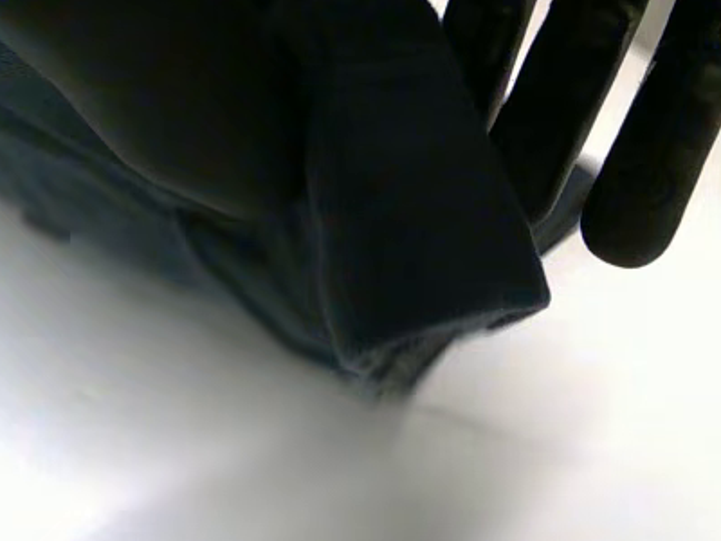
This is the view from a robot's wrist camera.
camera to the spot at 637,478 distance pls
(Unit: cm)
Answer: 26.8 cm
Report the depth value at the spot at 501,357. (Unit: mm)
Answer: 292 mm
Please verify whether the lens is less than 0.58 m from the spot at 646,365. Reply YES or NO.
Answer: YES
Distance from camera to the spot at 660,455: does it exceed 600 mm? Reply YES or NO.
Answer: NO
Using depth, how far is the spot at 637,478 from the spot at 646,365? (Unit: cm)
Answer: 6.1 cm
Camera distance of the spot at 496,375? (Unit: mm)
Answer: 285 mm
